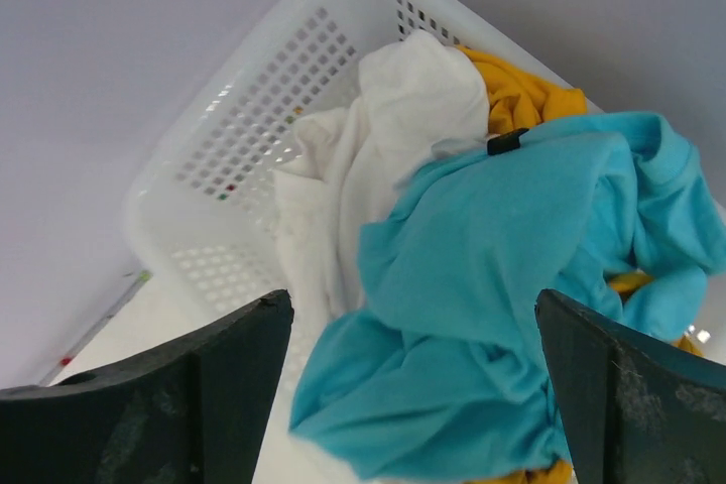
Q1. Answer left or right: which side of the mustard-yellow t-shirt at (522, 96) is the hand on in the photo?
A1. left

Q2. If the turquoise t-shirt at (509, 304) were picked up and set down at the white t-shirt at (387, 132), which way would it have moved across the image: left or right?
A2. left

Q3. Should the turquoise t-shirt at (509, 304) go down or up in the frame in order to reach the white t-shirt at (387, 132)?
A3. up

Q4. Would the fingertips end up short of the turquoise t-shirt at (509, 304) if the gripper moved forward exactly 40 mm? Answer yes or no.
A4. no

